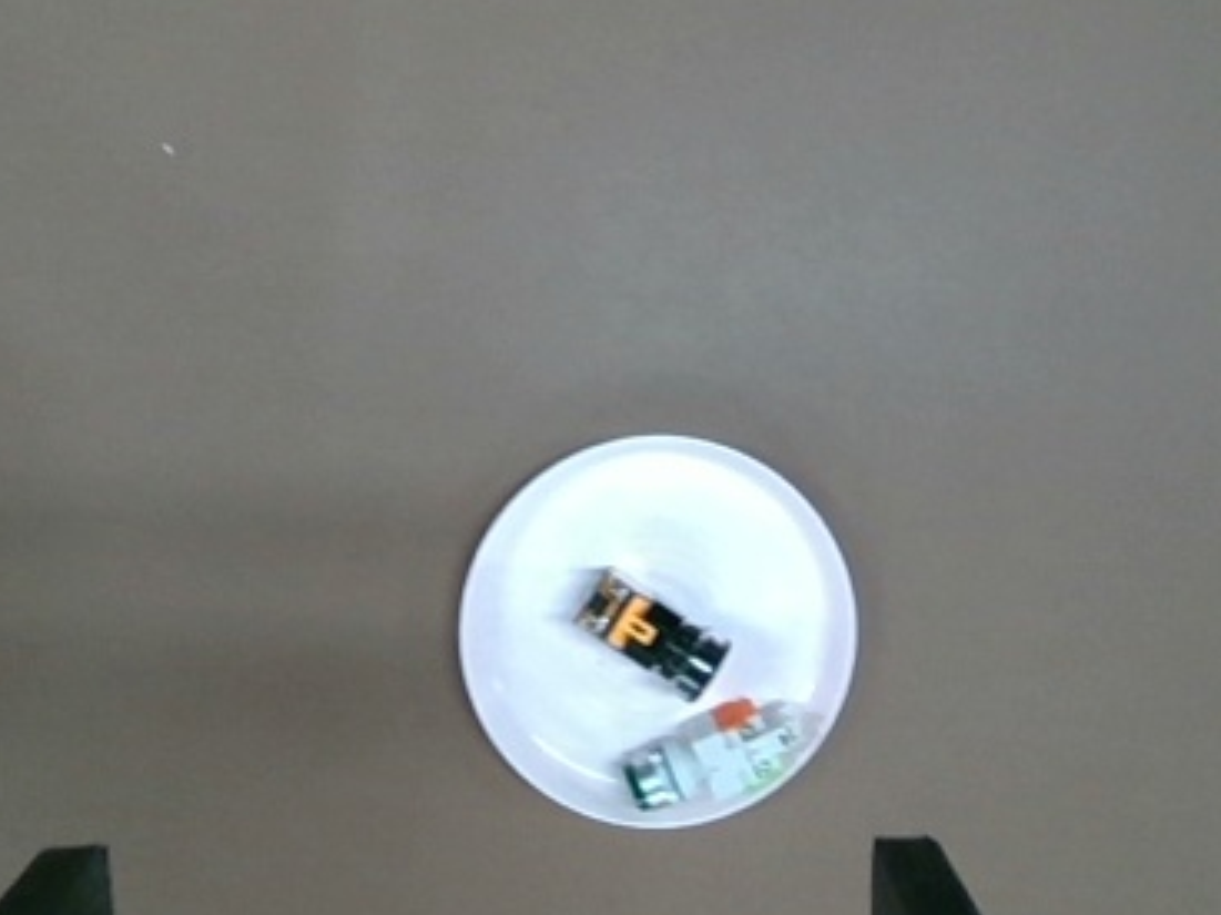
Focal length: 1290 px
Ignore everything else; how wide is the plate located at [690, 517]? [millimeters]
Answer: I'd estimate 187 mm.
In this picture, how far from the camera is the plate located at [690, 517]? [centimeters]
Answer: 61.2 cm.
